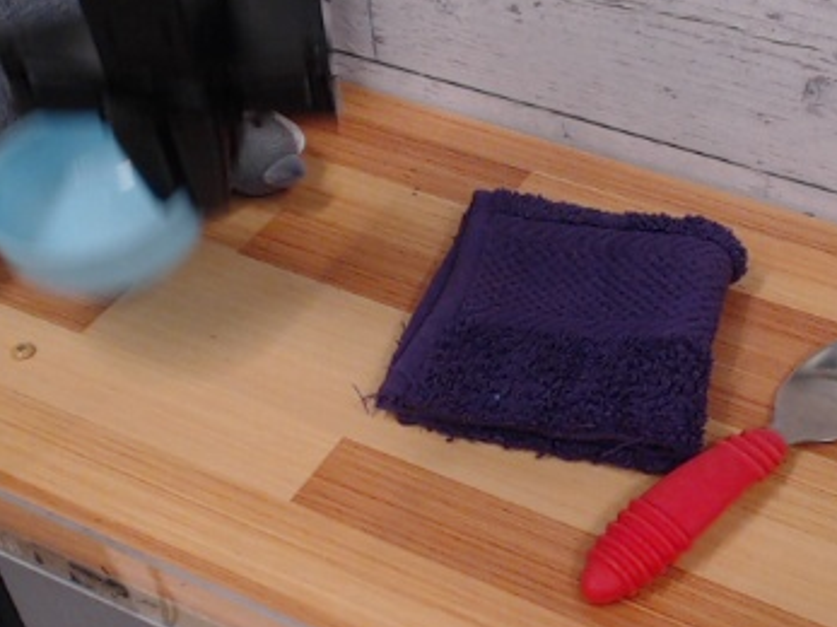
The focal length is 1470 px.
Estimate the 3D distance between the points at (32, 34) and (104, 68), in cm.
2.6
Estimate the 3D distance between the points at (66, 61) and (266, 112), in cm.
6.0
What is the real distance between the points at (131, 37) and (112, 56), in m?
0.011
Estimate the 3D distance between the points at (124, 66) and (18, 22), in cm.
3.9
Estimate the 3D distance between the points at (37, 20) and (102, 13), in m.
0.039
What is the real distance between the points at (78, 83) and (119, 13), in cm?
4.7
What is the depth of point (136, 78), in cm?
42.9
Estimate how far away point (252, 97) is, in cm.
44.7
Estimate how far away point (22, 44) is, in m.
0.433
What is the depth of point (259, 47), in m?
0.432
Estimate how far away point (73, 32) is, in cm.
43.5
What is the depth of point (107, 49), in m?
0.422
